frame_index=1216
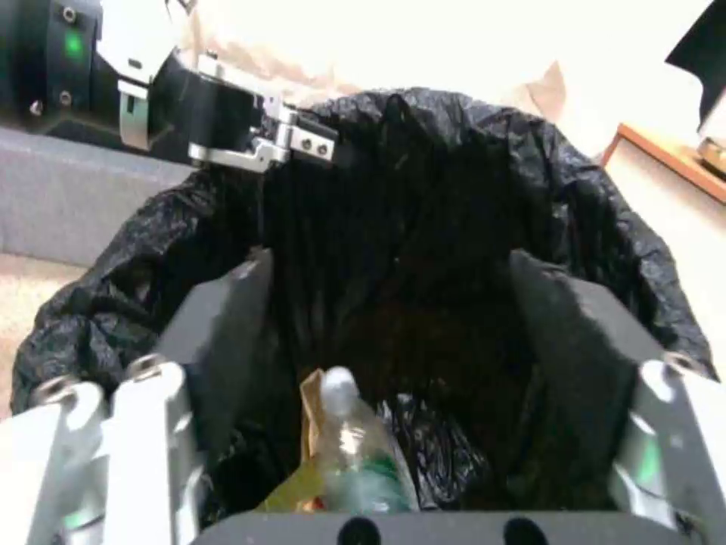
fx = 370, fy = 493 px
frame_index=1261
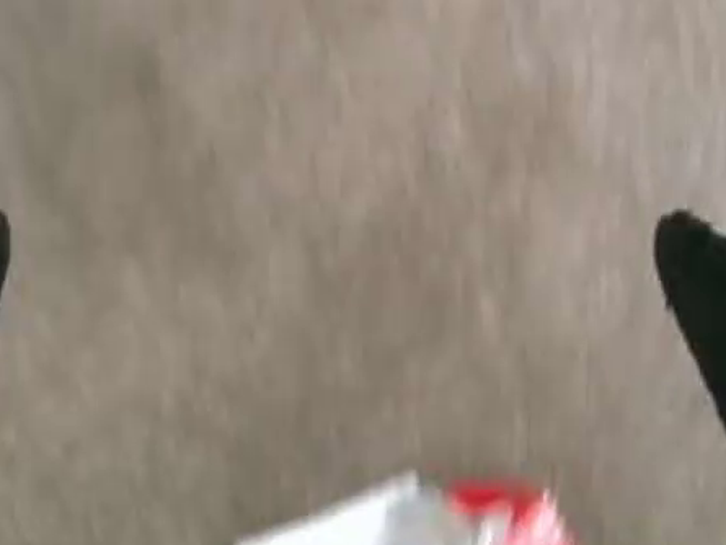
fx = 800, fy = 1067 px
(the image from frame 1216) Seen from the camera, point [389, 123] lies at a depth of ten inches.
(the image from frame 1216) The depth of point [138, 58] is seven inches.
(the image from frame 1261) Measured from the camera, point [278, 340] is twelve inches away.
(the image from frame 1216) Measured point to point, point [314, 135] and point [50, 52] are five inches apart.
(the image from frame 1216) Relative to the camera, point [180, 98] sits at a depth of eight inches.
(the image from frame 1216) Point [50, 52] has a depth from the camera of seven inches.
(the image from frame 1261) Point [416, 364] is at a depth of twelve inches.
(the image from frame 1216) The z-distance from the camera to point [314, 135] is nine inches.
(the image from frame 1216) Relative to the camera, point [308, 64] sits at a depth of twenty-two inches.
